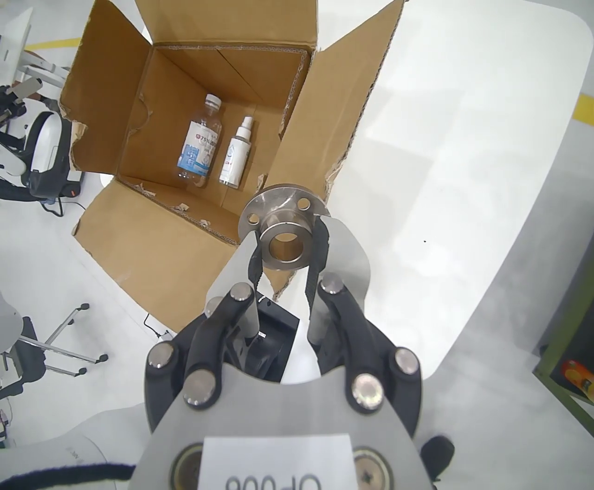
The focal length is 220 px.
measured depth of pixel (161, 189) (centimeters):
39.7
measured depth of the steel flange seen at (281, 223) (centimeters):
12.4
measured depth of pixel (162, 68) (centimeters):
35.0
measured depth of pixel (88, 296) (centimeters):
183.4
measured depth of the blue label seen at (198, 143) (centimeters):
43.0
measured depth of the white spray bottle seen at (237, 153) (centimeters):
41.9
